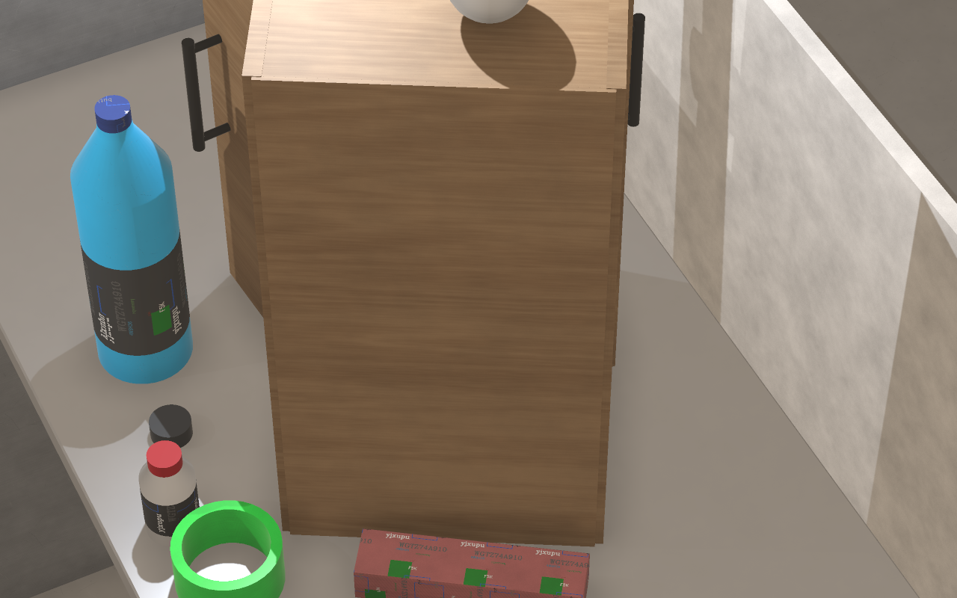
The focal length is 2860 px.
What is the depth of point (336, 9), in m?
2.132
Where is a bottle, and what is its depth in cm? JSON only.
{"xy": [131, 249], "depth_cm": 247.4}
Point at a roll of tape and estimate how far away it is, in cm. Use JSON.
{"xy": [225, 530], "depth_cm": 247.6}
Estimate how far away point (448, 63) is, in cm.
209.3
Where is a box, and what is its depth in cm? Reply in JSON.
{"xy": [463, 569], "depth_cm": 242.4}
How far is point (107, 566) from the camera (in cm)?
348.7
